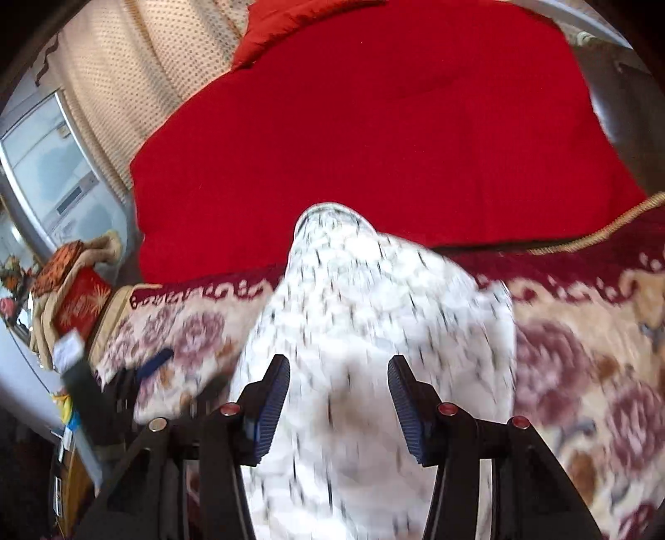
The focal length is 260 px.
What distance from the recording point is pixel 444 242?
39.4cm

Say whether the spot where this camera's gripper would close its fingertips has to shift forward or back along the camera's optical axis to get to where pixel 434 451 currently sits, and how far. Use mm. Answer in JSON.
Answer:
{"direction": "back", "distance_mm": 65}

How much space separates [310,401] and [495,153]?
43.7cm

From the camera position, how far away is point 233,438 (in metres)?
0.067

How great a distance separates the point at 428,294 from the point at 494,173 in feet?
0.881

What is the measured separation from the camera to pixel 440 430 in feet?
0.229

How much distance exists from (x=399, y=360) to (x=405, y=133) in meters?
0.398

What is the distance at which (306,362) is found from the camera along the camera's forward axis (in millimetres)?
220

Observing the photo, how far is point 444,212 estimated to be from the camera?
0.380 metres

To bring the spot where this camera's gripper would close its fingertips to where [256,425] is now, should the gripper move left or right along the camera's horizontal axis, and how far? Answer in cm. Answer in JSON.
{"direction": "left", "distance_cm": 2.7}

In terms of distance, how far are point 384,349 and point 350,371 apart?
3.5 cm

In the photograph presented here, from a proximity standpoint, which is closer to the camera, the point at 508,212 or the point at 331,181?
the point at 508,212

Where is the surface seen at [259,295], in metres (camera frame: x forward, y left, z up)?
(0.480, 0.147, -0.009)

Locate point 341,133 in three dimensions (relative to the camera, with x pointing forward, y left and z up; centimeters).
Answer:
(40.4, -1.0, 28.7)

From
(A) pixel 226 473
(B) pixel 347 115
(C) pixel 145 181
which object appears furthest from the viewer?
(C) pixel 145 181

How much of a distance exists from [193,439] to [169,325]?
2.076 ft

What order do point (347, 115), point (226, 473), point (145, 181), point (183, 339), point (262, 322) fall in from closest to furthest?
point (226, 473)
point (262, 322)
point (347, 115)
point (183, 339)
point (145, 181)

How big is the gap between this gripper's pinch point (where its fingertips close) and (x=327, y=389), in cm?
8.1

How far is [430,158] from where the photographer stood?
0.360 metres

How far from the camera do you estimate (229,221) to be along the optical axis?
56.3cm

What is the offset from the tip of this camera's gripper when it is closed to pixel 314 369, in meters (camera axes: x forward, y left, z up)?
(0.083, 0.019, -0.032)

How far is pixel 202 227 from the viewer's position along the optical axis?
0.604 m

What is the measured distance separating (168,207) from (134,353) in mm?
456

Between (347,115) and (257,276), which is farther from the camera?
(257,276)

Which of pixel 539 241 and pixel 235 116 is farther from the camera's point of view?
pixel 235 116

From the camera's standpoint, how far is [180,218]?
636 mm

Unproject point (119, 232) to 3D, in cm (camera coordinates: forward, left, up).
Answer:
(89.6, 106.1, 28.6)
